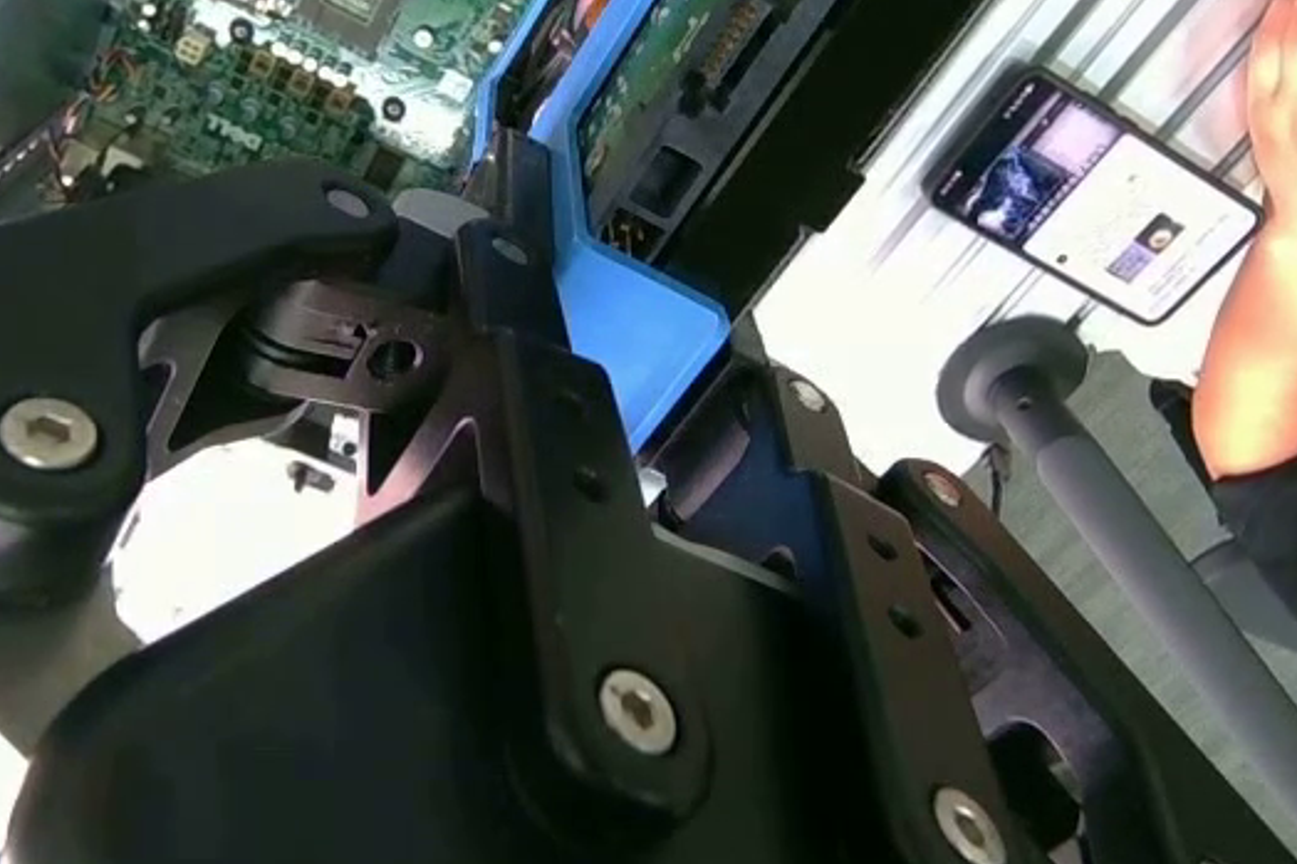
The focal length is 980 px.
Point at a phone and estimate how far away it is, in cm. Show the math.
Pixel: (1063, 181)
Edge pixels: (1049, 270), (1138, 130)
Apparent span = sqrt((1138 - 1049)**2 + (270 - 130)**2) = 166 px
Physical span ~ 7.8 cm
Distance = focal length * physical span / apparent span = 980 * 7.8 / 166 = 46.0 cm
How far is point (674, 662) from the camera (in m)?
0.069
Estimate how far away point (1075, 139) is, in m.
0.461
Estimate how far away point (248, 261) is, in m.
0.093
